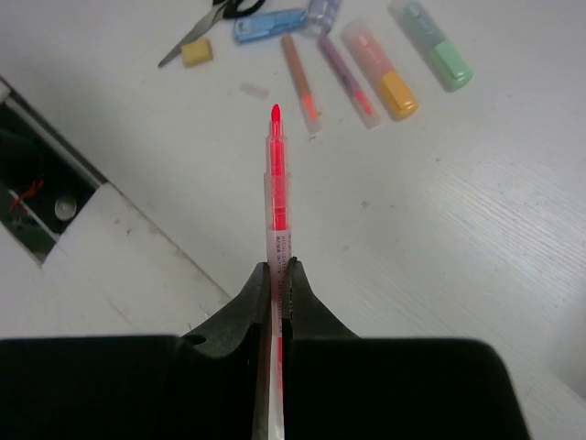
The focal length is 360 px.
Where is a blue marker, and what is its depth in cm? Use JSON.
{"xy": [259, 27], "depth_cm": 39.3}
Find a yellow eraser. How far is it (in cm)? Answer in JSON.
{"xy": [196, 52], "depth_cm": 40.7}
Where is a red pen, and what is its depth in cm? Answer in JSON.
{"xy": [277, 174], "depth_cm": 12.7}
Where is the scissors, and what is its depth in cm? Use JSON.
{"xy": [200, 27], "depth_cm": 42.0}
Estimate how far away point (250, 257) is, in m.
0.375
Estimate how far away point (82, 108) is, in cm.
44.3
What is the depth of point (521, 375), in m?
0.312
